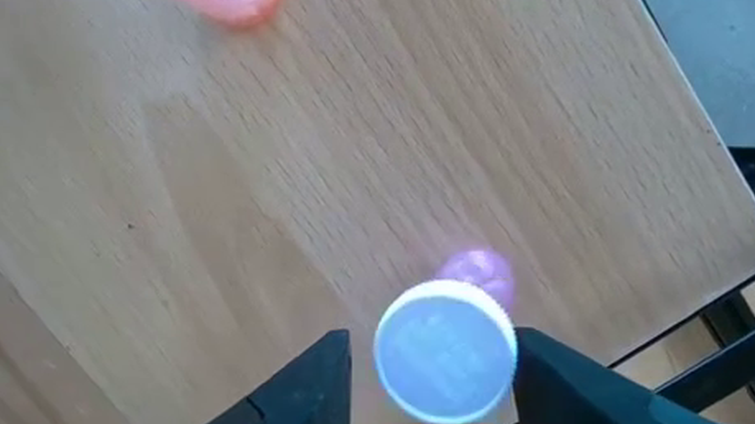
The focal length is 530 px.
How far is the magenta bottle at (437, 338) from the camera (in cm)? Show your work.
True size ~ 2.4 cm
Endpoints: (375, 338), (515, 338)
Apparent size = 515 - 375 = 140 px
Distance from the camera = focal length * true size / apparent size = 530 * 2.4 / 140 = 9.1 cm
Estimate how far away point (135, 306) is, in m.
0.163
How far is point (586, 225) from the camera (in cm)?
15.5
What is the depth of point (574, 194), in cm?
15.4
